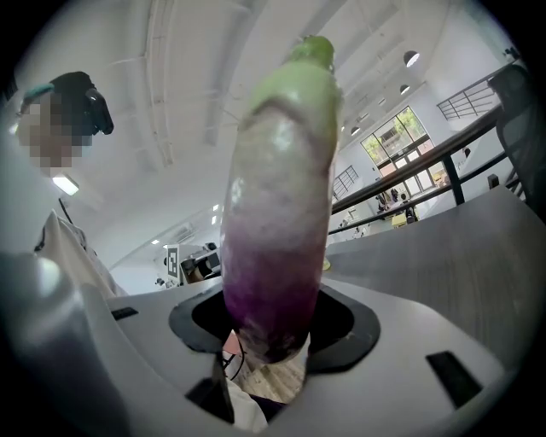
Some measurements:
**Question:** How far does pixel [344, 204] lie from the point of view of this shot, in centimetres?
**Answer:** 92.7 cm.

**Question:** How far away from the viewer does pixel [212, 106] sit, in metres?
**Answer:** 1.887 m.

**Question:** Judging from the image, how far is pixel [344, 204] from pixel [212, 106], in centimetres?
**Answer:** 278.7 cm.

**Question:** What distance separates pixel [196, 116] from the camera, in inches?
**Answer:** 72.7 in.

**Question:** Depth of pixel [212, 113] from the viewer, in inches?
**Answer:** 80.3 in.

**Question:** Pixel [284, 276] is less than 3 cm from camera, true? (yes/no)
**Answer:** No.

